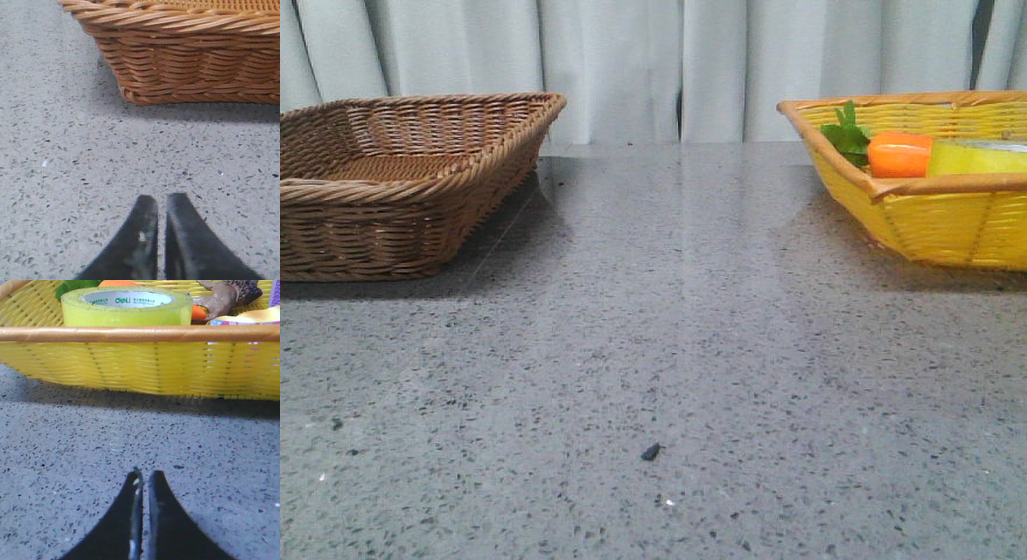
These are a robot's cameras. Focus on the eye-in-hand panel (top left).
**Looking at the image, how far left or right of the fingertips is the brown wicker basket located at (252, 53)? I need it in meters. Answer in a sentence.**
The left/right gap between the gripper fingers and the brown wicker basket located at (252, 53) measures 0.046 m right.

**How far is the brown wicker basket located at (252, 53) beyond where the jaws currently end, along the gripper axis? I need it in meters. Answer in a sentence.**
Counting only the direction the gripper points, the brown wicker basket located at (252, 53) is ahead of the jaw tips by 0.099 m.

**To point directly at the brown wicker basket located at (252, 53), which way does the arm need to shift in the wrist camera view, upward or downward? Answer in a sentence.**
In image space, the end effector points at the brown wicker basket located at (252, 53) after moving up.

